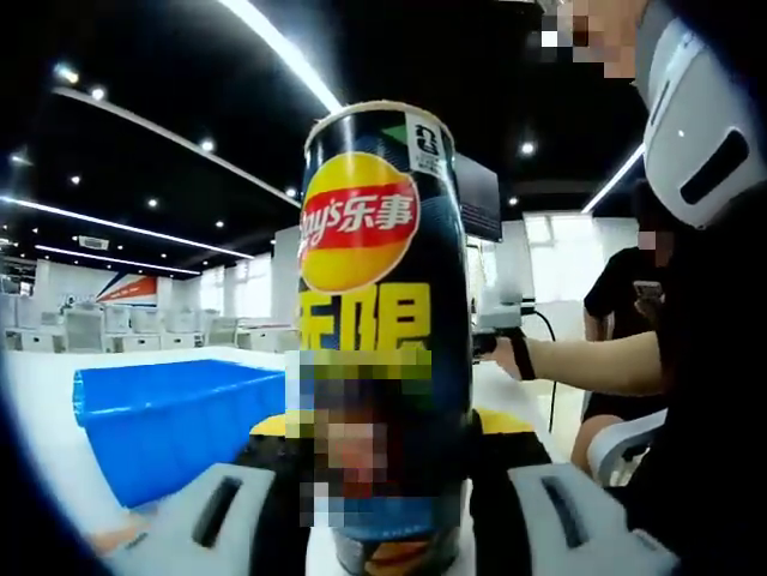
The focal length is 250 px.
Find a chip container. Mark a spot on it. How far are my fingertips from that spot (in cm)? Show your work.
Where the fingertips would meet: at (387, 389), depth: about 12.4 cm
Chip container: at (381, 336), depth: about 6.8 cm
Forward = object depth - fingertip depth = 6.8 - 12.4 = -5.6 cm
Right of the fingertips: about 0.0 cm
Down from the fingertips: about -3.8 cm
Straight-line distance = sqrt(forward^2 + right^2 + down^2) = sqrt((-5.6)^2 + 0.0^2 + (-3.8)^2) = 6.8 cm
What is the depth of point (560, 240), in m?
3.886
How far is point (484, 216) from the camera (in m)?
1.039
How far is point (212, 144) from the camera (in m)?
1.819
